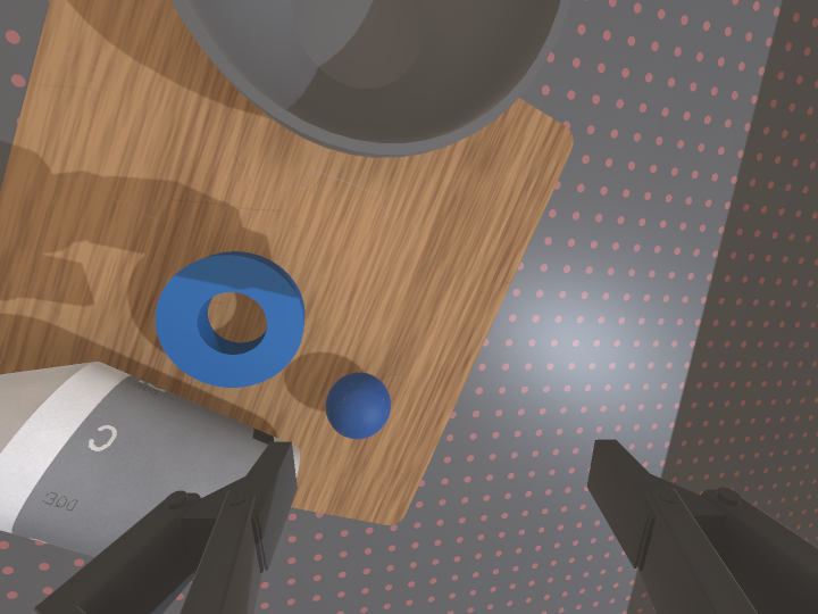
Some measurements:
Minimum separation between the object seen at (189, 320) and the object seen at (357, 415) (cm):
2.7
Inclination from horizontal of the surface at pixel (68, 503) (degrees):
7
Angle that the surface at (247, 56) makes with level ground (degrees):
58
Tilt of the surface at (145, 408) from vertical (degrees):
14
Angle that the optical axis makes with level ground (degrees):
71
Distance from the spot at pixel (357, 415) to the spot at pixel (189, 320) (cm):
9.4
